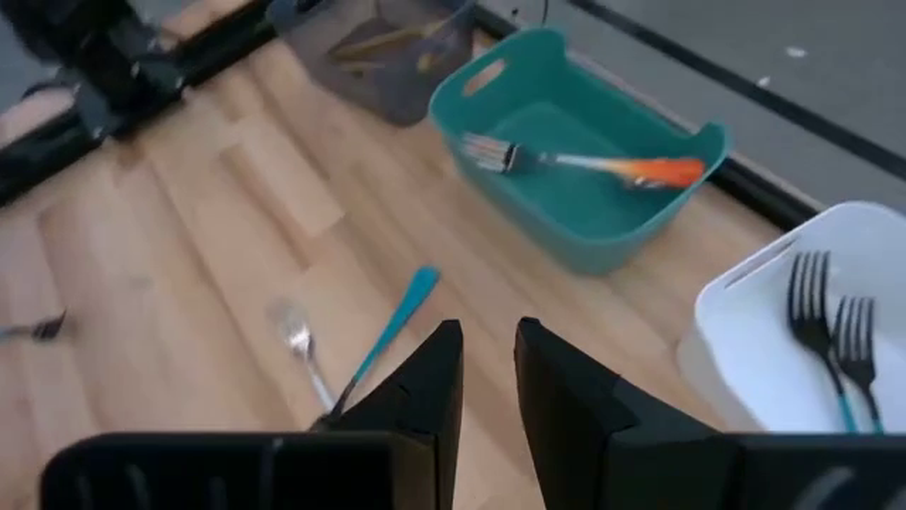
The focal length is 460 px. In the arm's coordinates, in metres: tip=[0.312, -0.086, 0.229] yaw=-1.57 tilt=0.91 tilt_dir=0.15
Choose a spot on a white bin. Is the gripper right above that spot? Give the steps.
White bin: at (789, 343)
Spot straight below the gripper: (531, 461)
Offset right in the image ~ 0.182 m
Offset up in the image ~ 0.070 m
Image right, in the arm's axes = (cos(yaw), sin(yaw)) = (cos(-1.57), sin(-1.57)) = (0.001, -1.000)
Image up, in the arm's axes = (-sin(yaw), cos(yaw)) = (1.000, 0.001)
Move = offset right * image right + offset up * image up = 0.182 * (0.001, -1.000) + 0.070 * (1.000, 0.001) = (0.070, -0.182) m
Goal = tip + move = (0.312, -0.086) + (0.070, -0.182) = (0.382, -0.268) m
Distance to move = sqrt(0.070**2 + (-0.182)**2) = 0.195 m
Lined up (within 0.02 m)? 0.195 >= 0.02, so no
